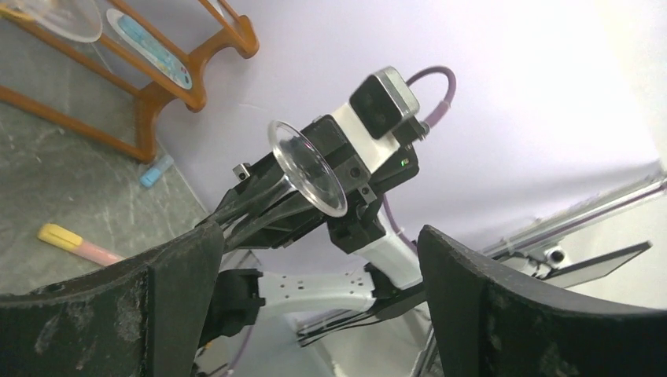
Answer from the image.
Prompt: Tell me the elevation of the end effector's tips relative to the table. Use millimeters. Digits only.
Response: 398

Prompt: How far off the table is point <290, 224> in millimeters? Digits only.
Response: 345

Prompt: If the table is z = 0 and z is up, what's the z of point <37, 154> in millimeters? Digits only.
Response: 0

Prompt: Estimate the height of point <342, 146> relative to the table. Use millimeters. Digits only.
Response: 408

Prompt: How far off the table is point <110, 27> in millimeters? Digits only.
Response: 152

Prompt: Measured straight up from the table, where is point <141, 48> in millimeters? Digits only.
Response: 154

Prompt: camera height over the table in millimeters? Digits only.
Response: 448

